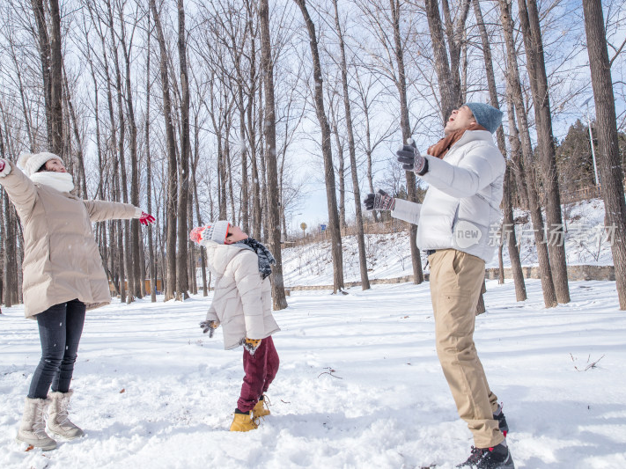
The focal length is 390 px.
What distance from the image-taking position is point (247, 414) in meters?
2.60

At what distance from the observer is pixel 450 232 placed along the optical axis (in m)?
2.07

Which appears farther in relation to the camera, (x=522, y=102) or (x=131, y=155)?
(x=131, y=155)

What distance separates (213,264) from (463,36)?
8.08 metres

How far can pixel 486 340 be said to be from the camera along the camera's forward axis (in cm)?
468

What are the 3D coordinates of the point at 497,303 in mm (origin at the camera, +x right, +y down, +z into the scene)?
(4334, 1621, 9344)

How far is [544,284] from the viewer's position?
822 centimetres

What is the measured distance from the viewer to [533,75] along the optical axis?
325 inches

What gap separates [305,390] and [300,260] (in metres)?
30.7

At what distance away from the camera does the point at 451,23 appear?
24.2 ft

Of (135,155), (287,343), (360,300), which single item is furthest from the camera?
(135,155)

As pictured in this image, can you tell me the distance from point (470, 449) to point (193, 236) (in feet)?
7.39

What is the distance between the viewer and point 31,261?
2539mm

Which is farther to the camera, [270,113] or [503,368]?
[270,113]

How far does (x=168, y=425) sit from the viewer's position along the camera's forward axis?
273cm

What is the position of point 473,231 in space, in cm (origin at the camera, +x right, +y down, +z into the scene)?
(83, -1, 204)

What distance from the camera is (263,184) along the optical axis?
17.4 meters

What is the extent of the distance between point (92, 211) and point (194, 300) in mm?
11109

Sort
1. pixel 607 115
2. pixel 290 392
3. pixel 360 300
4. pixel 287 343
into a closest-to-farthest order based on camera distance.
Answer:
pixel 290 392, pixel 287 343, pixel 607 115, pixel 360 300

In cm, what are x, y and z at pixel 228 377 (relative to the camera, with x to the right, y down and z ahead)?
(-82, 139, 375)

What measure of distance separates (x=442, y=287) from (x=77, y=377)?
3676 millimetres

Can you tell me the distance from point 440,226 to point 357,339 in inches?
127

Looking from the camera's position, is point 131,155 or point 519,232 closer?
point 131,155
